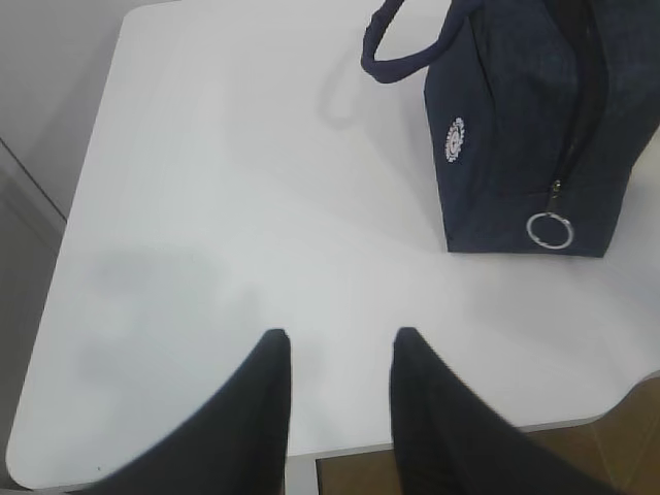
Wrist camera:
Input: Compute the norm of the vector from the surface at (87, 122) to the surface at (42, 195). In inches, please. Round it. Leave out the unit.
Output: 7
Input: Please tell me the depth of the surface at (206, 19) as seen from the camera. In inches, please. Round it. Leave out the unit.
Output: 26
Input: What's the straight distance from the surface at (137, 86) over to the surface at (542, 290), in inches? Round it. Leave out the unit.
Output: 19
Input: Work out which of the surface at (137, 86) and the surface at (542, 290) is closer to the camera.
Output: surface at (542, 290)
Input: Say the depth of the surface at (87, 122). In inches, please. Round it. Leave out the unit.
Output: 30
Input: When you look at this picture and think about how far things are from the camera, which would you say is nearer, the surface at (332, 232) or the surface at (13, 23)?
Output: surface at (332, 232)
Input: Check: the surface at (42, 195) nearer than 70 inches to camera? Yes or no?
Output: Yes
